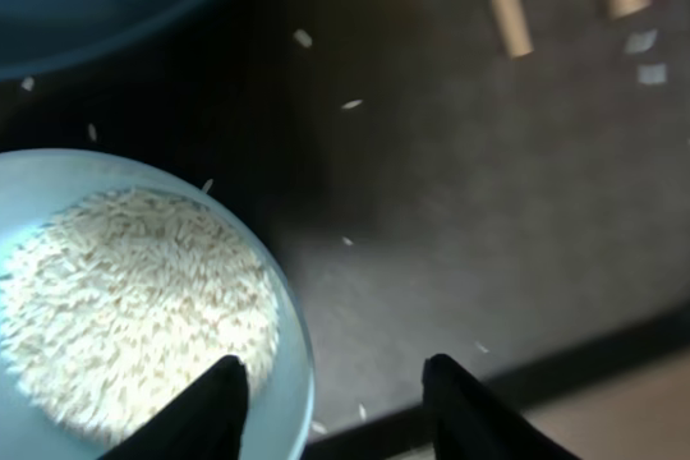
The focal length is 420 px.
> Is the rice positioned less than 33 millimeters from the arm's fingertips? True or false?
False
